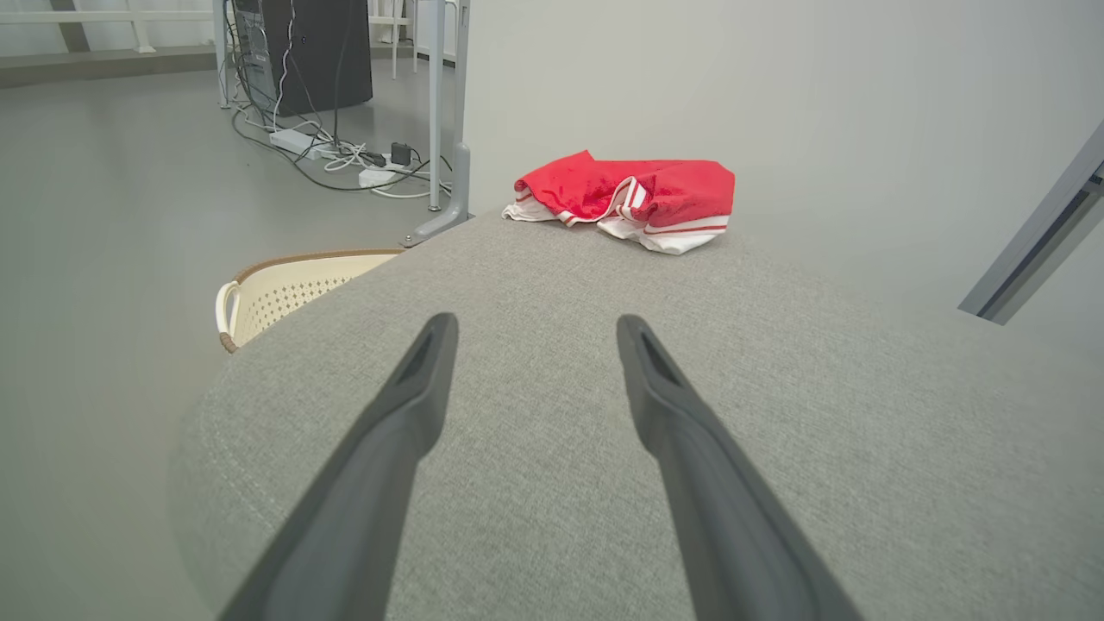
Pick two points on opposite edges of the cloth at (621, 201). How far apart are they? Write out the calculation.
Actual span: about 20.7 cm
Endpoints: (516, 193), (730, 210)
Span in the image = sqrt((730 - 516)^2 + (210 - 193)^2) = 215 px
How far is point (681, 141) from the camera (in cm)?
74.3
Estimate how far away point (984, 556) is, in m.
0.18
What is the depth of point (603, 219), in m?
0.42
